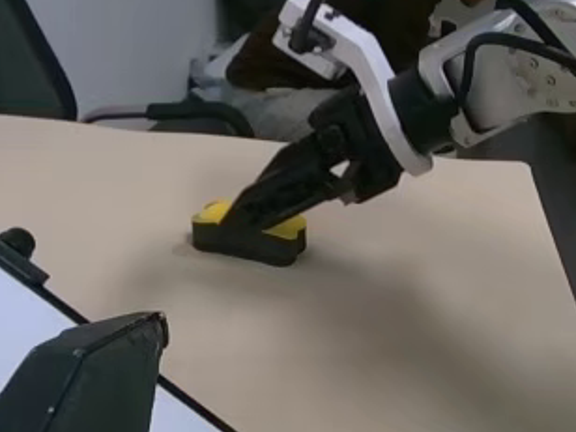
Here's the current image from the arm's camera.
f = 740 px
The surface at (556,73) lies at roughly 36.1 cm from the camera.
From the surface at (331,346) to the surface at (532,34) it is 18.6 cm.
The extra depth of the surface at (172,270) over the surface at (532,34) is 9.2 cm.
